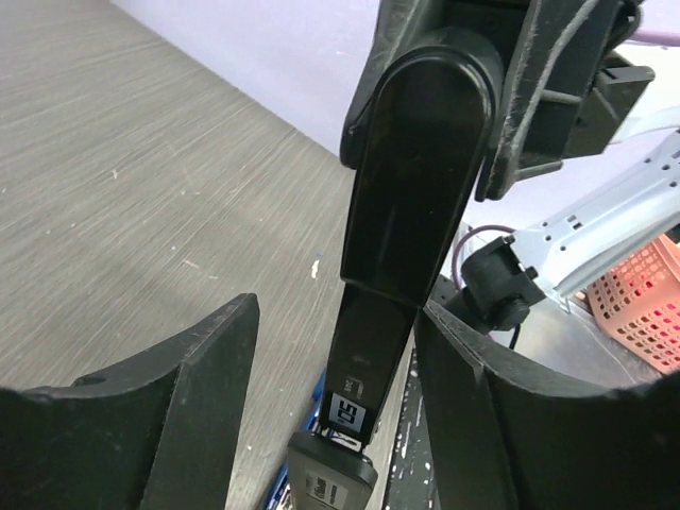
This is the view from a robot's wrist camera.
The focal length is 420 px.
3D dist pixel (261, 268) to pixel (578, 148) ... 33.0 centimetres
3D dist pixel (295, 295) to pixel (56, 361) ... 23.2 centimetres
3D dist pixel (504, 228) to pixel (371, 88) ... 69.7 centimetres
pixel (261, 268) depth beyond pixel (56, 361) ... 16.4 centimetres
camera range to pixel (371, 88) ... 10.3 centimetres
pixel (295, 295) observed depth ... 47.1 centimetres
